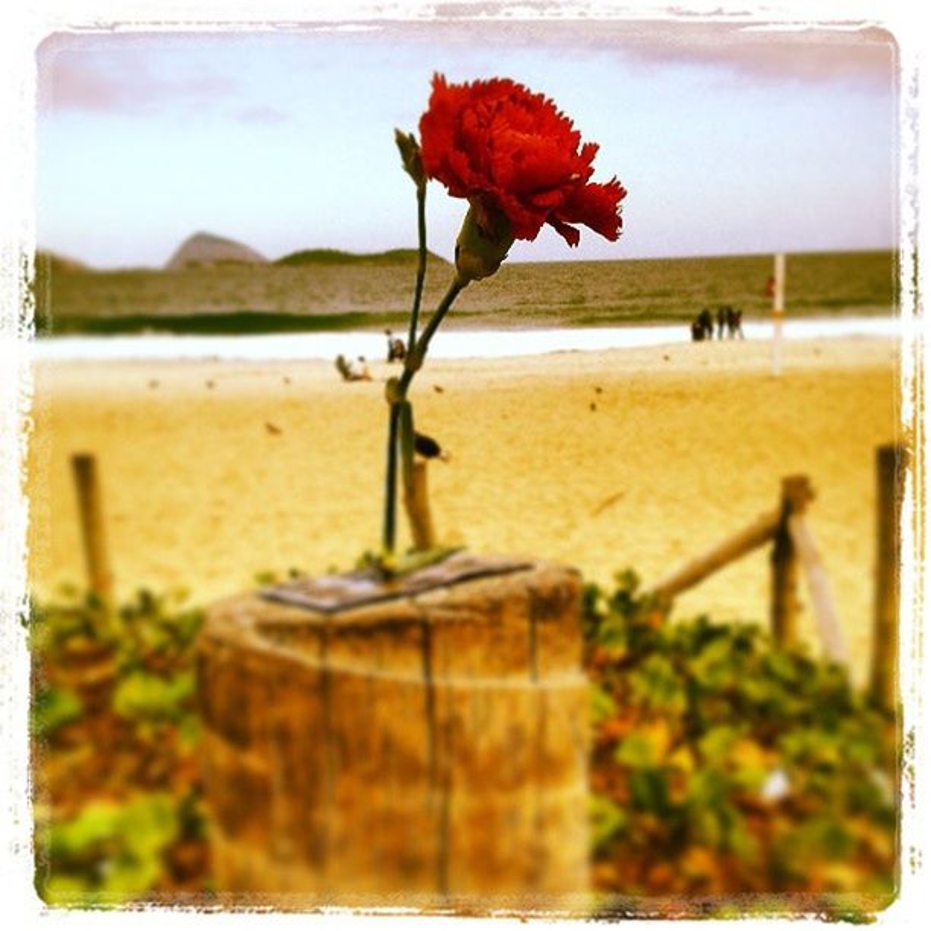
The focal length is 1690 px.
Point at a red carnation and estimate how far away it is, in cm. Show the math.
Position in the image: (516, 158)
Edges: (429, 104), (619, 227)
Size in the image = sqrt((619 - 429)^2 + (227 - 104)^2) = 226 px
Real size: about 7.0 cm
Depth = focal length * real size / size in the image = 1690 * 7.0 / 226 = 52.3 cm
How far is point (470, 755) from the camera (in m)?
0.576
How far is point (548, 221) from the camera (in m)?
0.525
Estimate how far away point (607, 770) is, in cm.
69.7
